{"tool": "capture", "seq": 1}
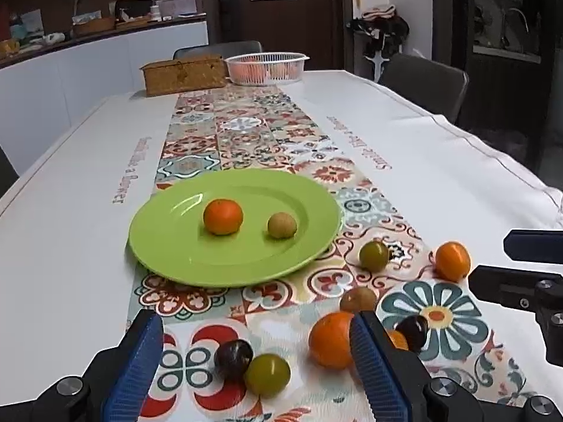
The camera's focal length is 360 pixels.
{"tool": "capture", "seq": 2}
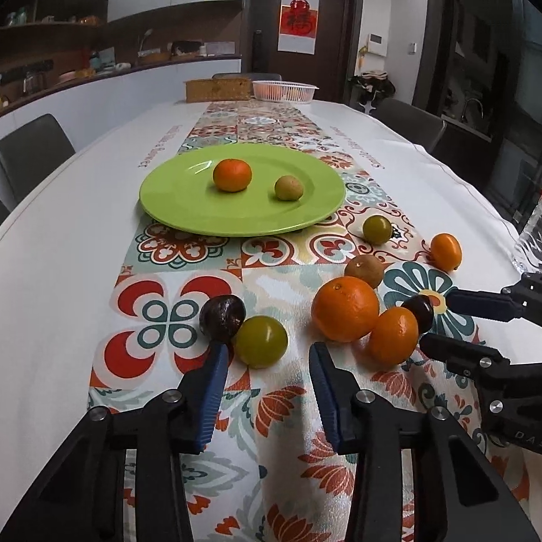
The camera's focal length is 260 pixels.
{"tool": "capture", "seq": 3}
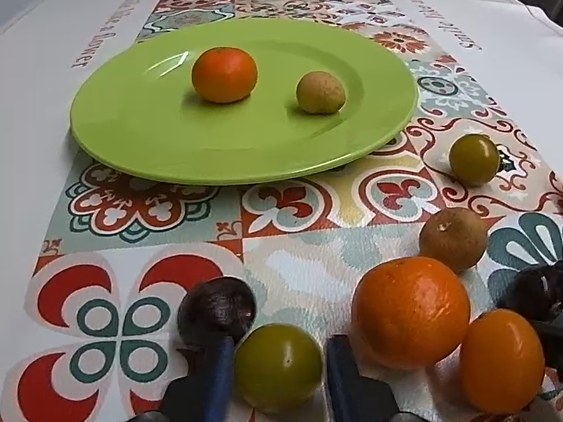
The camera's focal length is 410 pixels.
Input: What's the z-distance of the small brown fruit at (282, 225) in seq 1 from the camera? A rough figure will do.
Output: 35 cm
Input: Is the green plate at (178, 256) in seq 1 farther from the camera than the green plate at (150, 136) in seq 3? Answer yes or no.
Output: yes
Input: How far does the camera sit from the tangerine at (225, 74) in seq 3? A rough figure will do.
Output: 23 cm
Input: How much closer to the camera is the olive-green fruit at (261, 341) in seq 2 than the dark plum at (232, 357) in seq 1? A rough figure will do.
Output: 10 cm
